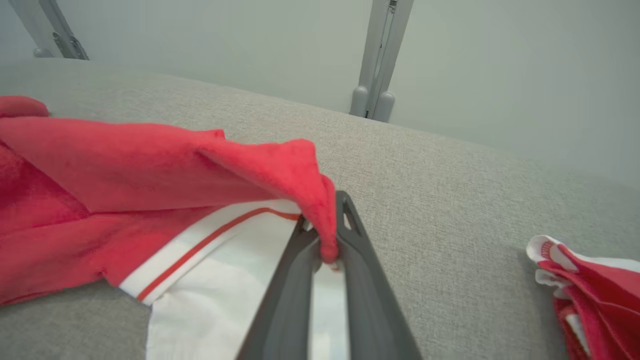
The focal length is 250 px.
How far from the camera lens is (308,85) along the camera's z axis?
2.204 ft

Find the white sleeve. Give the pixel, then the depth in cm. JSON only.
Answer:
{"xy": [215, 300], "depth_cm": 13.1}

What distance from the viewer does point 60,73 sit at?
33.8 centimetres

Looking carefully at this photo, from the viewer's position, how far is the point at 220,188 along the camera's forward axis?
113mm

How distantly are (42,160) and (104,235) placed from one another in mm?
50

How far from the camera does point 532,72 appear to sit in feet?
1.63

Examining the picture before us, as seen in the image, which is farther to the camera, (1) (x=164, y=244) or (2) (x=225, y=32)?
(2) (x=225, y=32)

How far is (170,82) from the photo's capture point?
337 mm

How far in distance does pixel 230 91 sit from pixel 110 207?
250 mm

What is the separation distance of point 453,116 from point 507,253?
1.686 ft

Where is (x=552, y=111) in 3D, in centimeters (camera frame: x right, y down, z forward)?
(52.6, -15.3, 53.2)

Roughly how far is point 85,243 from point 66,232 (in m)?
0.01

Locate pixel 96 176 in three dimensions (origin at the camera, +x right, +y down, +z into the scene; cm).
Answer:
(-10.9, -0.1, 11.8)

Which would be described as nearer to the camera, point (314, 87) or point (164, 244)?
point (164, 244)

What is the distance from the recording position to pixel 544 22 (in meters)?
0.43

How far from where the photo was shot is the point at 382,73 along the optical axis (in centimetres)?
59.5

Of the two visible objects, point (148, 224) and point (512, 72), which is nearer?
point (148, 224)

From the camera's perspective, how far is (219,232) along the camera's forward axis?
14.6 cm
